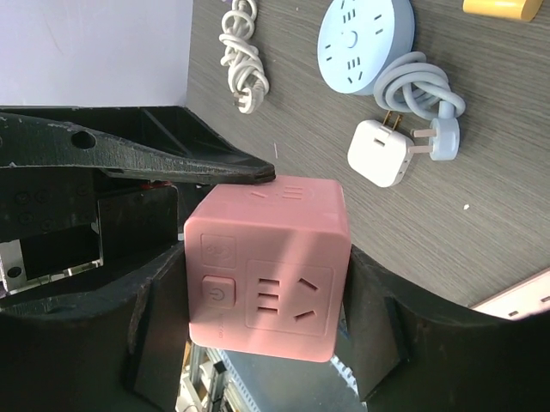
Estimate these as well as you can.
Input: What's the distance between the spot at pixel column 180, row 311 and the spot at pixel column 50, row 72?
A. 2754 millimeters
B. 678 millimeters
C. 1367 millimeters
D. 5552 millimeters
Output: B.
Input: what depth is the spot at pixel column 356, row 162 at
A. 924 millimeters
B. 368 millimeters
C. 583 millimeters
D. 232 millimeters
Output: B.
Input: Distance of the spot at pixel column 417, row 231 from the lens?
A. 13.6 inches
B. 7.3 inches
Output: A.
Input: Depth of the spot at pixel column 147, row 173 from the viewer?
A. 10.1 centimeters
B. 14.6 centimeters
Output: B.
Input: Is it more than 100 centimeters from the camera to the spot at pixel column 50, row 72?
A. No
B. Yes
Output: A.
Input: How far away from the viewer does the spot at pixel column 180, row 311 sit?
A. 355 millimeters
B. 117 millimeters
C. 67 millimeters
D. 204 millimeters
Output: B.
